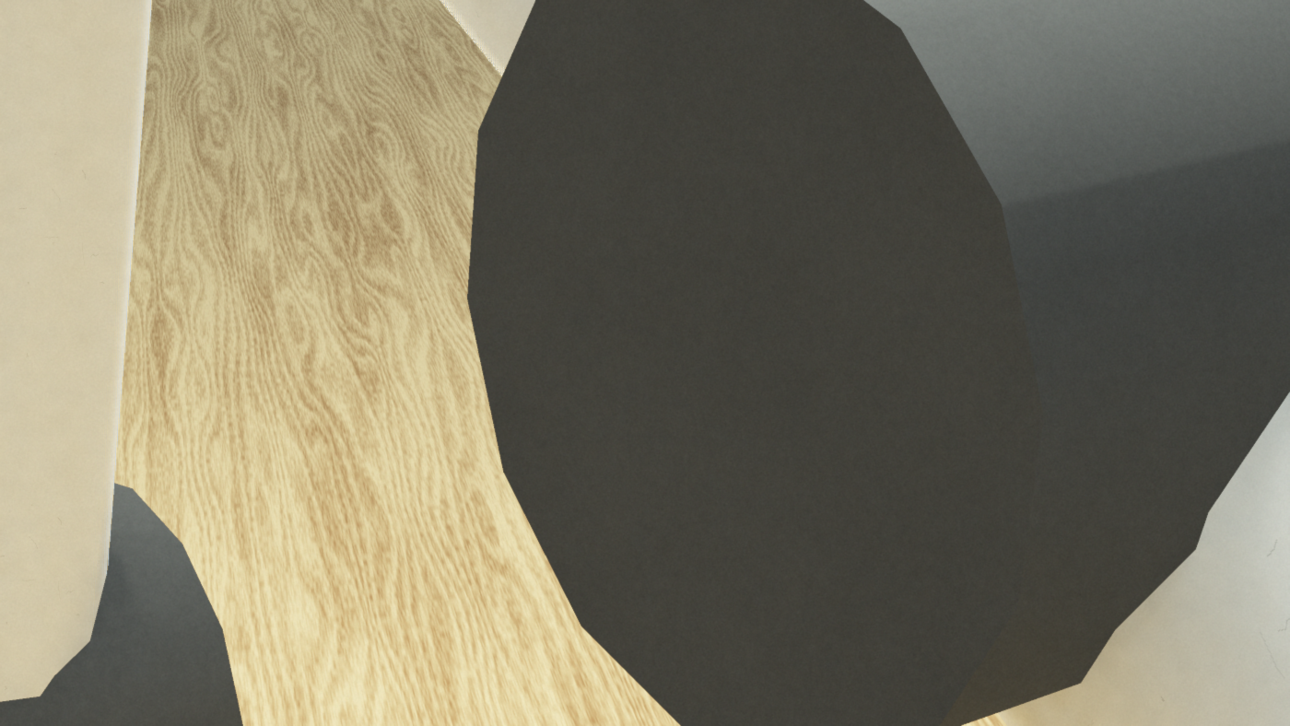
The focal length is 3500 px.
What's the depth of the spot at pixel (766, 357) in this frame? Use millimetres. Approximately 360 mm.
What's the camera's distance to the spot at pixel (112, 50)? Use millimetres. Somewhere near 637 mm.
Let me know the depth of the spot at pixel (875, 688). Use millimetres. The spot at pixel (875, 688) sits about 356 mm away.
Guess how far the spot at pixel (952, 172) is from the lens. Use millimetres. Roughly 333 mm.
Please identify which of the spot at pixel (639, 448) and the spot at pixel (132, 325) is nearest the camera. The spot at pixel (639, 448) is the nearer one.
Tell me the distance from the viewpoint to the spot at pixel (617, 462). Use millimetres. Close to 383 mm.
